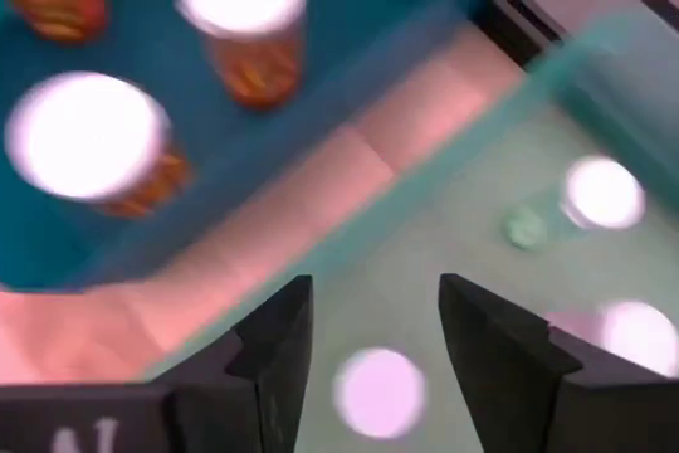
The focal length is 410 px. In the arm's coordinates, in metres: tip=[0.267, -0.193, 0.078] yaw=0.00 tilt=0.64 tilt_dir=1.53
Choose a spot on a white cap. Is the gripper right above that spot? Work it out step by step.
White cap: at (87, 125)
Spot straight below the gripper: (363, 317)
Error right in the image: about -0.094 m
Error up in the image: about 0.055 m
Image right, in the arm's axes = (cos(yaw), sin(yaw)) = (cos(0.00), sin(0.00)) = (1.000, 0.000)
Image up, in the arm's axes = (-sin(yaw), cos(yaw)) = (0.000, 1.000)
Move = error right * image right + error up * image up = -0.094 * (1.000, 0.000) + 0.055 * (0.000, 1.000) = (-0.094, 0.055) m
New position = tip + move = (0.267, -0.193) + (-0.094, 0.055) = (0.173, -0.138) m
Length of the move = sqrt((-0.094)^2 + 0.055^2) = 0.109 m
Lined up (within 0.02 m)? 0.109 >= 0.02, so no
